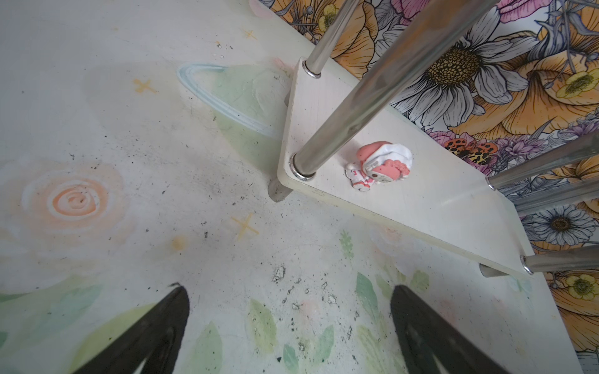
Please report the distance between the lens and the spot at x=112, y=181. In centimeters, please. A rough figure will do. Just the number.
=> 19
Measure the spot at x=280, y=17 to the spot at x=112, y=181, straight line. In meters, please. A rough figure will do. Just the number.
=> 0.44
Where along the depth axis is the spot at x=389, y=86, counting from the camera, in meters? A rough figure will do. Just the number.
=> 0.12
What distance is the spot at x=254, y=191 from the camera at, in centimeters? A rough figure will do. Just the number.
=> 25
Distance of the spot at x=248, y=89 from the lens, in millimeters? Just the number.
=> 315
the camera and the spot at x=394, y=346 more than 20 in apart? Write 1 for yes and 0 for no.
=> 0
